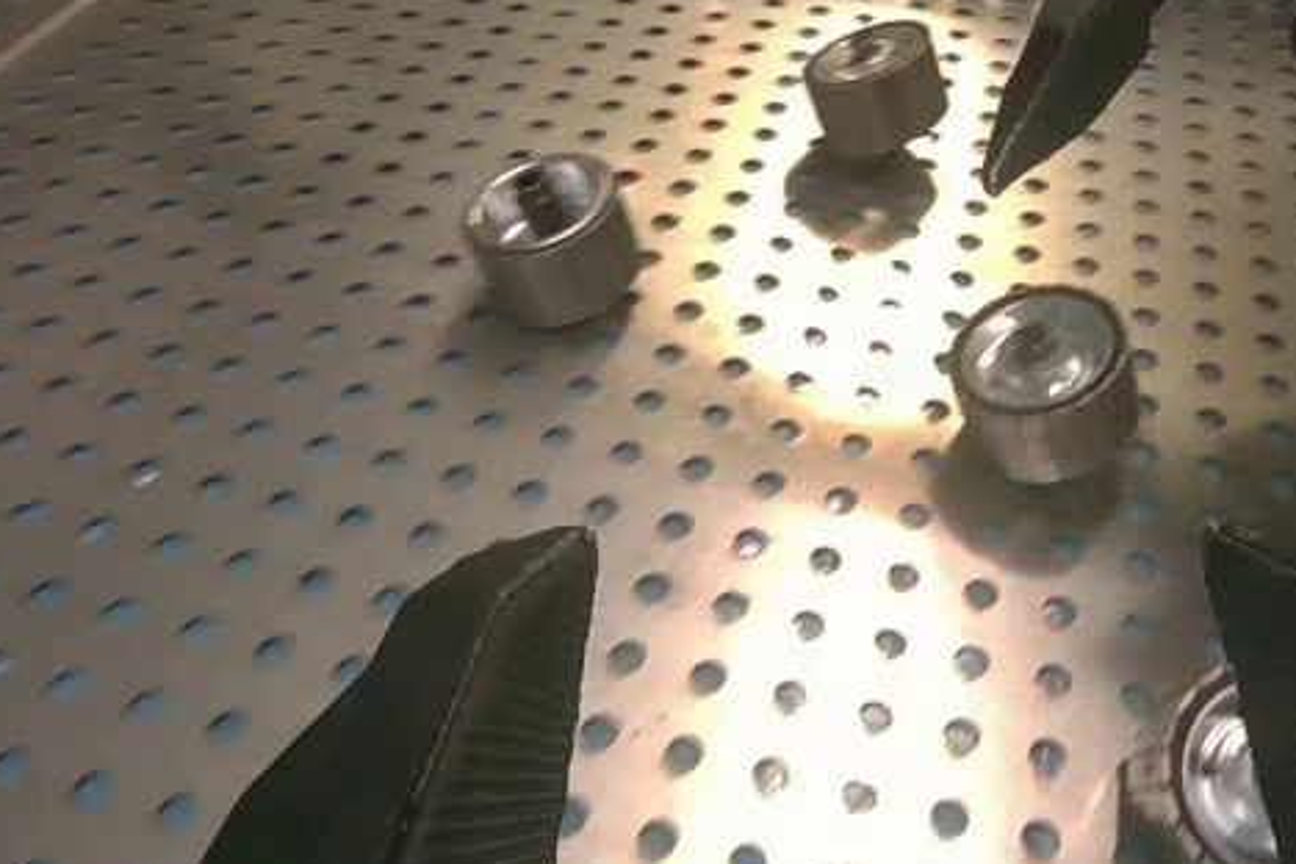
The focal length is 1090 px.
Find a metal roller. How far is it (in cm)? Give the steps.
Location: (1039, 361)
Edge pixels: (1025, 288), (1063, 478)
Size in pixels = √((1063 - 1025)² + (478 - 288)²) = 194 px
Actual size ≈ 4.1 cm
Depth = focal length × actual size / size in pixels = 1090 × 4.1 / 194 = 23.0 cm
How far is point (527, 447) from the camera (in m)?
0.23
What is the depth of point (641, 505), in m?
0.22
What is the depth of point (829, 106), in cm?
28.4
